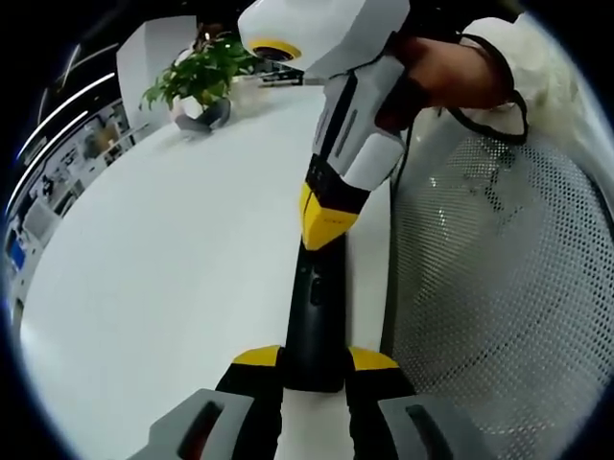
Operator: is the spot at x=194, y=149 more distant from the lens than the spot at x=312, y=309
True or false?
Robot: True.
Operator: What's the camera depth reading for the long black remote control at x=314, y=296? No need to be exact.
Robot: 13 cm.
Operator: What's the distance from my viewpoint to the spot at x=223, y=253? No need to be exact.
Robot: 18 cm.
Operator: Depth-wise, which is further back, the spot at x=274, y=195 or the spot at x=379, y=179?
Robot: The spot at x=274, y=195.
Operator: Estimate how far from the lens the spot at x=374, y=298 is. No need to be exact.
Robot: 15 cm.
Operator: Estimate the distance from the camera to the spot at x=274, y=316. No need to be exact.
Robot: 14 cm.
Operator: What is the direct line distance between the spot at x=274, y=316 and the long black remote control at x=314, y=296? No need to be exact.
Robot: 3 cm.
